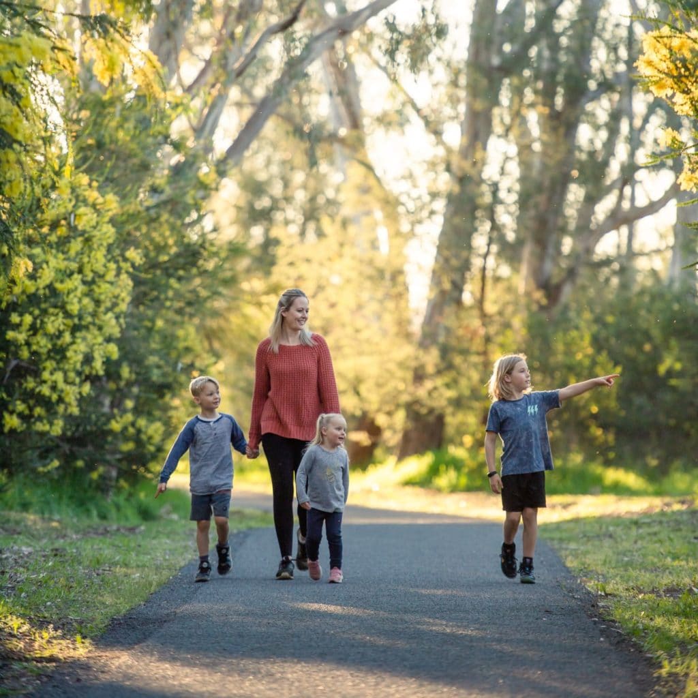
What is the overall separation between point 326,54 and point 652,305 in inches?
660

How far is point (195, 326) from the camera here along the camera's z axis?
4091 centimetres

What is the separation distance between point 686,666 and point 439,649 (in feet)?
4.82

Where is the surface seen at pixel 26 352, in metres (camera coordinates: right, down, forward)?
(-3.33, 0.03, 24.95)

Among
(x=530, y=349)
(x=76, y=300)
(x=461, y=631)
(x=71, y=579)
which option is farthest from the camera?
(x=530, y=349)

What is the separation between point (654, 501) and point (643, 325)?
1055cm

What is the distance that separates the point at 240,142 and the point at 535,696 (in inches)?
1309

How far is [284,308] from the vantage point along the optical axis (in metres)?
17.5

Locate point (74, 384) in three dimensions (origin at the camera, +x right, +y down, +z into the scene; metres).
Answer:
(-3.06, 0.40, 26.95)

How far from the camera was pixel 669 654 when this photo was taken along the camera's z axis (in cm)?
1129

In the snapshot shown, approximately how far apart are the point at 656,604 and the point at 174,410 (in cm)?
1910

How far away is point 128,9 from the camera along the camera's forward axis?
16094mm

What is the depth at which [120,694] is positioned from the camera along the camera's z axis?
10.1 meters

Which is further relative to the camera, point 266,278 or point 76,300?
point 266,278

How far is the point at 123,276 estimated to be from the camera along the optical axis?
2677 cm

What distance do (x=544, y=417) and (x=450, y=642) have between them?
216 inches

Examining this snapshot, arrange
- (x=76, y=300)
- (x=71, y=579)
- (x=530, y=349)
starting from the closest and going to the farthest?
(x=71, y=579), (x=76, y=300), (x=530, y=349)

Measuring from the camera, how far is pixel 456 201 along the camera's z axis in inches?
1945

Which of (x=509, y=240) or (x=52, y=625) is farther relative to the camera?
(x=509, y=240)

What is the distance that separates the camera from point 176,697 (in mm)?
9977

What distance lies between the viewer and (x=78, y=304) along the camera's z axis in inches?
991

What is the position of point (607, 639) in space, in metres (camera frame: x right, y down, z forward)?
(1.30, 1.46, 12.16)

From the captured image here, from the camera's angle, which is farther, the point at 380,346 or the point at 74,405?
the point at 380,346
